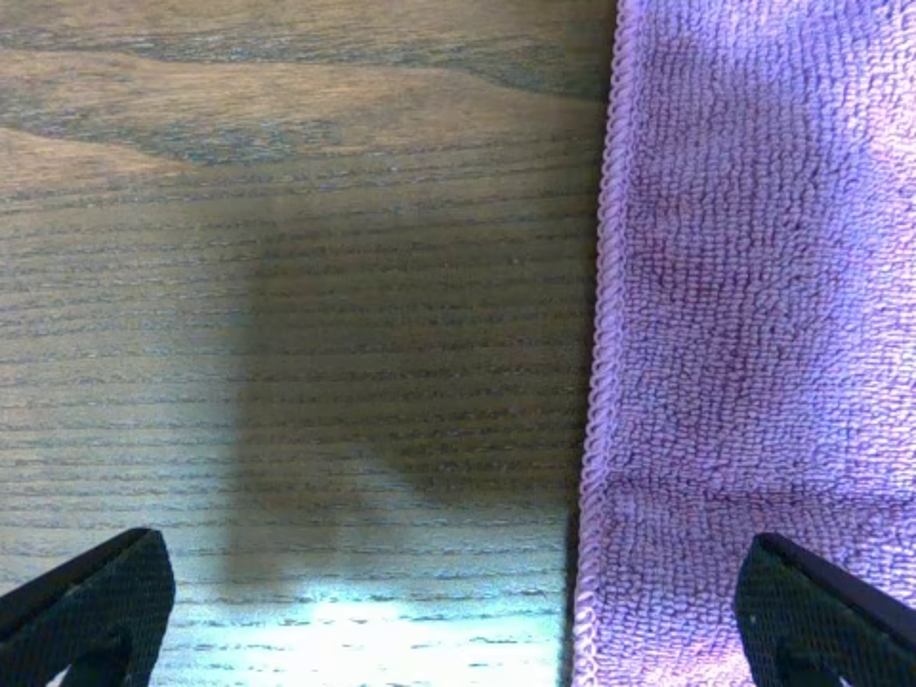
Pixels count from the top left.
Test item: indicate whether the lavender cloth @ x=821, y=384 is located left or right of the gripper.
right
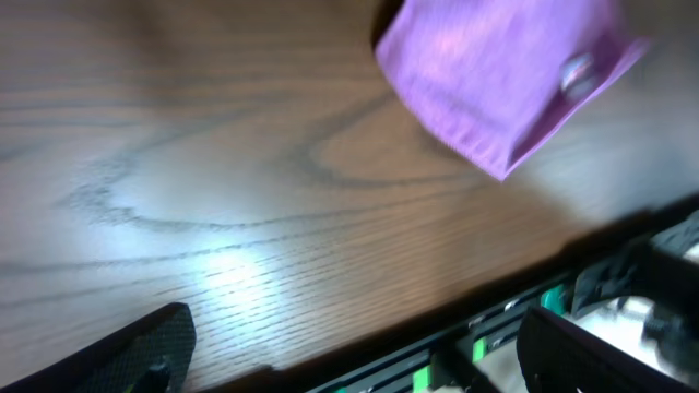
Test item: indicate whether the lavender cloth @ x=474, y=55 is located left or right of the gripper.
right
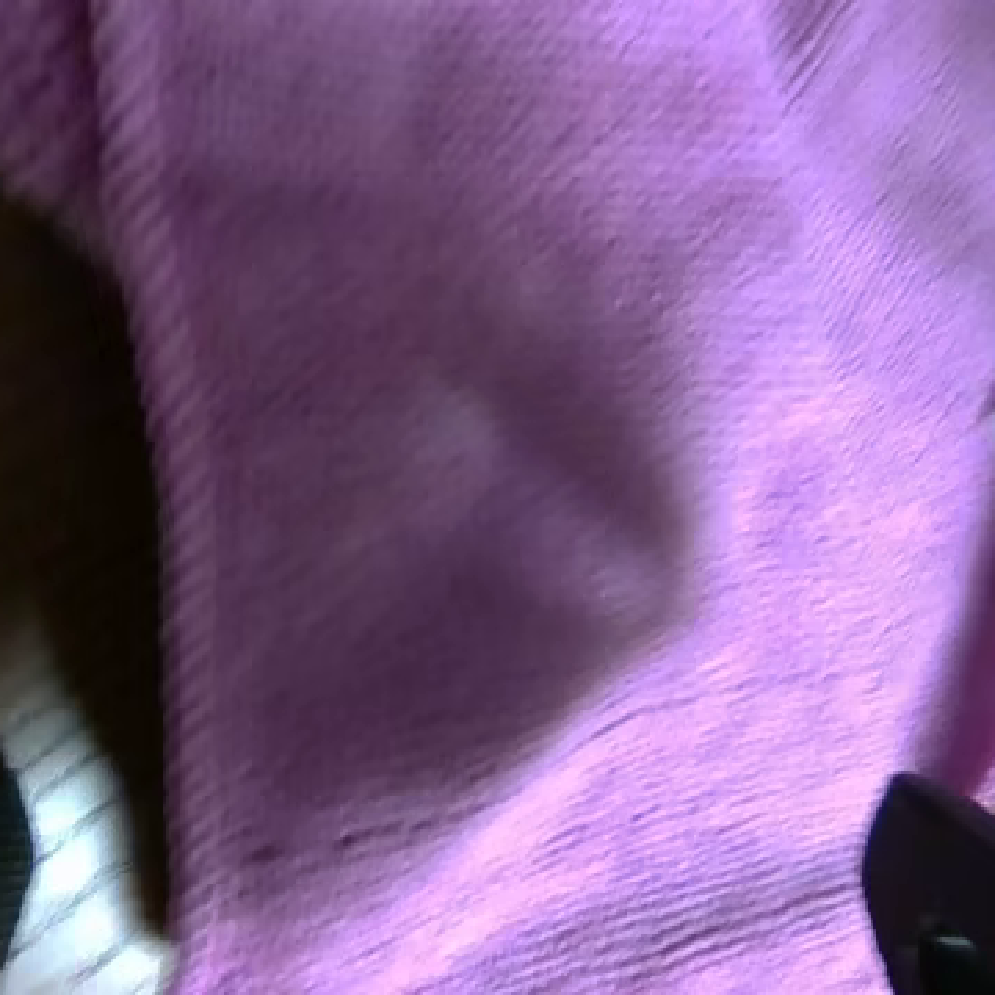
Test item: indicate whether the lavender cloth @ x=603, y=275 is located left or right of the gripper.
right
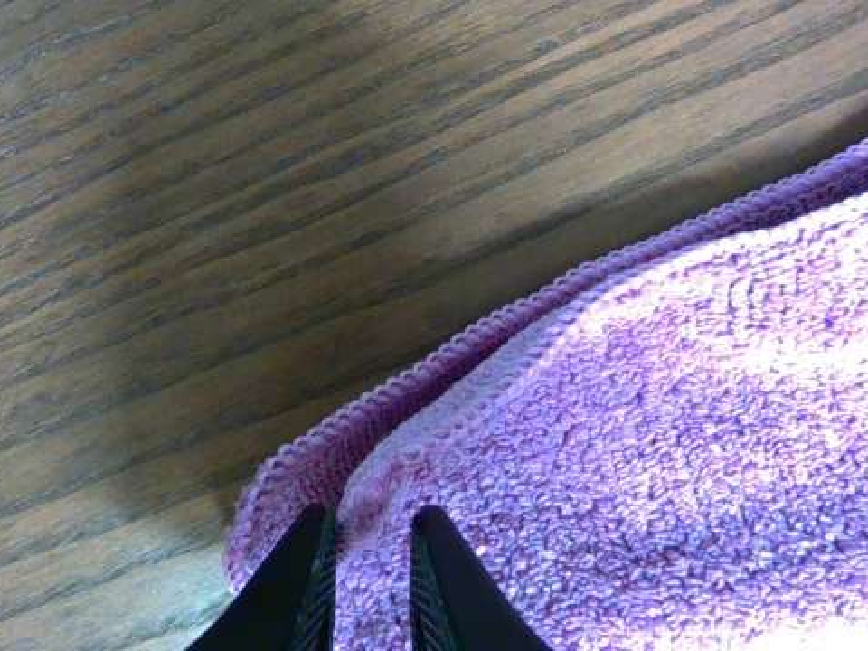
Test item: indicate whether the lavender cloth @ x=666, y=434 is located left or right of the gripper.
right
